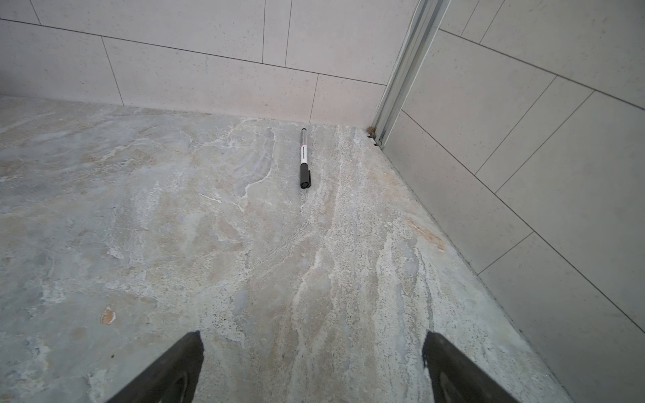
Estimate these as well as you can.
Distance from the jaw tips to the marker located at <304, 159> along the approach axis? ~25.8cm
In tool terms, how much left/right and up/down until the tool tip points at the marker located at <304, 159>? left: 2.0cm / up: 0.0cm
